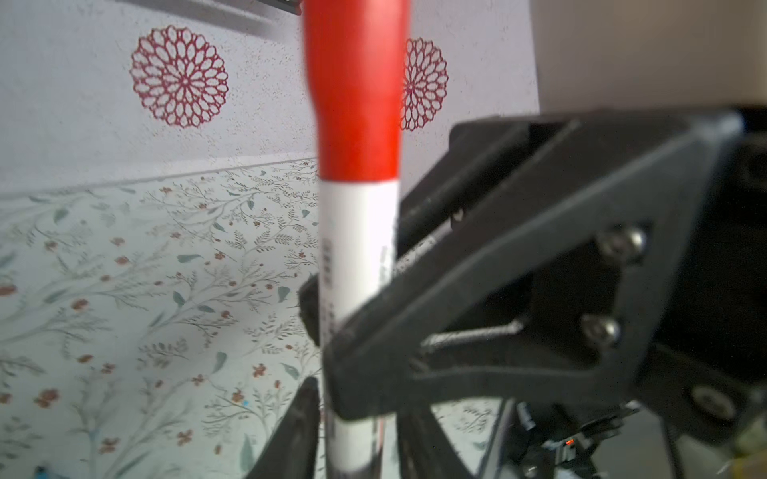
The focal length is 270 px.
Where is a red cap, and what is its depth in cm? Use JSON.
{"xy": [355, 32], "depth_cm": 3.9}
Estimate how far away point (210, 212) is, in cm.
52.3
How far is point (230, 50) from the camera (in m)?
0.550
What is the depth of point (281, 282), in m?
0.461
